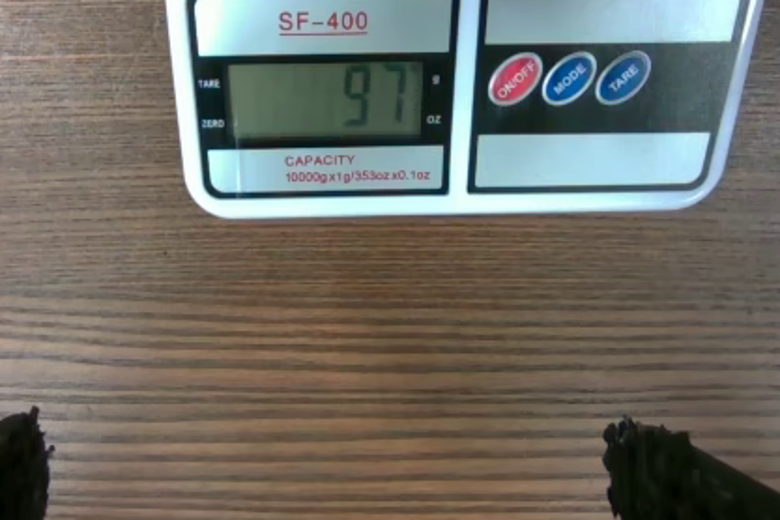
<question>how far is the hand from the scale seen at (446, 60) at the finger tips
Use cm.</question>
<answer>The Euclidean distance from the gripper fingertips to the scale is 10.5 cm.</answer>
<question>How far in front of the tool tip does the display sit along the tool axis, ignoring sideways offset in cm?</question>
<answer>Projected onto the approach axis, the distance from the fingertips to the display comes to 8.9 cm.</answer>
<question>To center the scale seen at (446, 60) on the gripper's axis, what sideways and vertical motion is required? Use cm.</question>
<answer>Aligning the claw with the scale seen at (446, 60) in the gripper's own frame takes 2.7 cm to the right and 4.4 cm up.</answer>
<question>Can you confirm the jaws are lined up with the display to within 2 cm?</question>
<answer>nope</answer>
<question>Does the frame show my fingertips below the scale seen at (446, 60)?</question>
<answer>Yep.</answer>
